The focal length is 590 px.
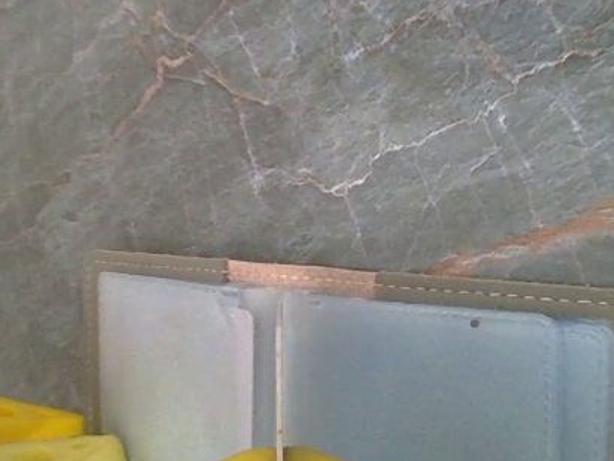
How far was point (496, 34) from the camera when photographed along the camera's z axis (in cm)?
12.5

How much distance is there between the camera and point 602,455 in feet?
0.340

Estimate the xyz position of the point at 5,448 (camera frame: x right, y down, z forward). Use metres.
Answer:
(-0.075, 0.054, 0.141)

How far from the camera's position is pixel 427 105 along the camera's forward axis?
0.133 metres

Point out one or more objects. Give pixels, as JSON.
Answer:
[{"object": "thin sheet", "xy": [280, 396]}]

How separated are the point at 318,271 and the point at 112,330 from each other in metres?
0.068

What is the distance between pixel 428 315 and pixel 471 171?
0.104 feet

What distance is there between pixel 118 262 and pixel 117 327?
2.4 centimetres

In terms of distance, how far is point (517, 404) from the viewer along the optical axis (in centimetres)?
11.1

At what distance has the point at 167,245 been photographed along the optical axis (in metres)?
0.175

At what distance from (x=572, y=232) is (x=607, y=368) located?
2.6cm

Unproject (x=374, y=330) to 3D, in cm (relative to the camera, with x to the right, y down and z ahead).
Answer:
(1.4, 2.1, 12.7)

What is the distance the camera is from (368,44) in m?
0.142

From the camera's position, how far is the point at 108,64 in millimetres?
196

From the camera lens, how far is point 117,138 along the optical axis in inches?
7.52

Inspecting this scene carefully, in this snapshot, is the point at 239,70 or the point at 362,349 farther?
the point at 239,70

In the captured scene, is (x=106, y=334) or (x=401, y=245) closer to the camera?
(x=401, y=245)

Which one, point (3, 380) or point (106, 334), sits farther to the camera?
point (3, 380)
